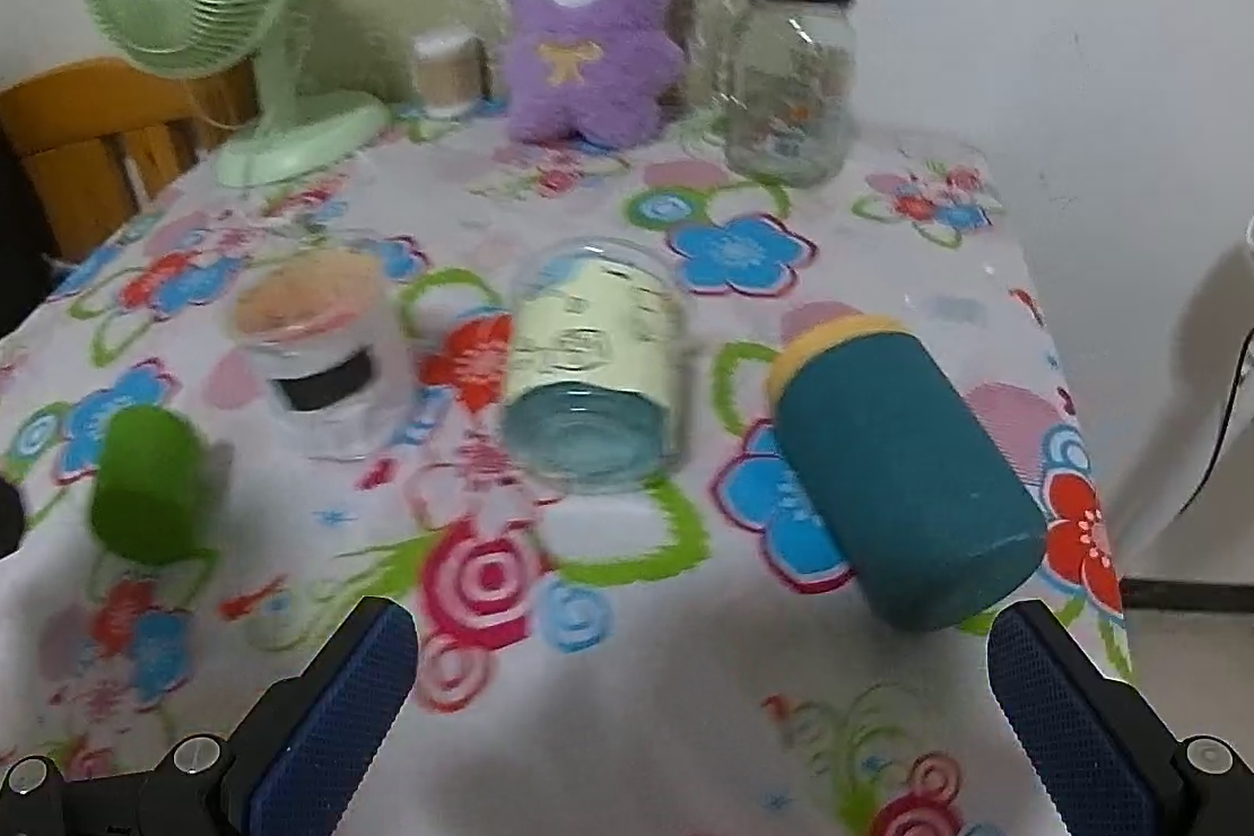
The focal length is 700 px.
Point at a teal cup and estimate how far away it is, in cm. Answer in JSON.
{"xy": [905, 475], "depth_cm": 21.3}
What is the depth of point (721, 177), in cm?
46.3
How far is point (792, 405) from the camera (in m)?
0.252
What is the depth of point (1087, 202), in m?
0.558
